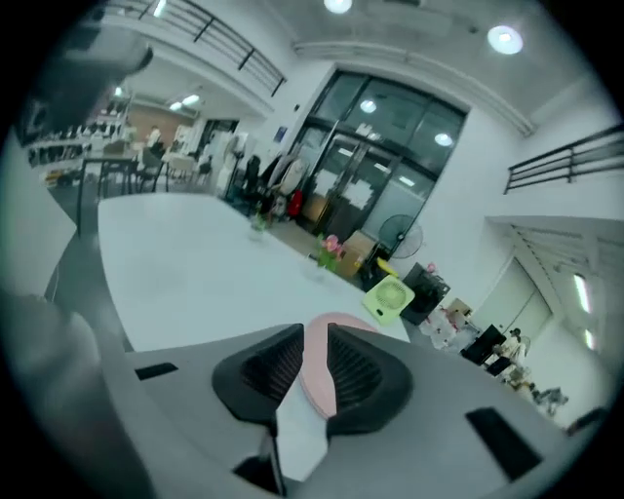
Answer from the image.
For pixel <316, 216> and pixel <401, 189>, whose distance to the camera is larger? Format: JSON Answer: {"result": "pixel <316, 216>"}
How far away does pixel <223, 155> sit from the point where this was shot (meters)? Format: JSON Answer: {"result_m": 3.81}
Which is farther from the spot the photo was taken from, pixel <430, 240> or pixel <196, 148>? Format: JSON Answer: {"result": "pixel <196, 148>"}
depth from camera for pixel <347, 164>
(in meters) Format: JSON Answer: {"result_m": 3.30}
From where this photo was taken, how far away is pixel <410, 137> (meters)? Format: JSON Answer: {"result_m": 2.59}
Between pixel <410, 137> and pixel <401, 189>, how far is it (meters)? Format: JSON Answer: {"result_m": 1.33}
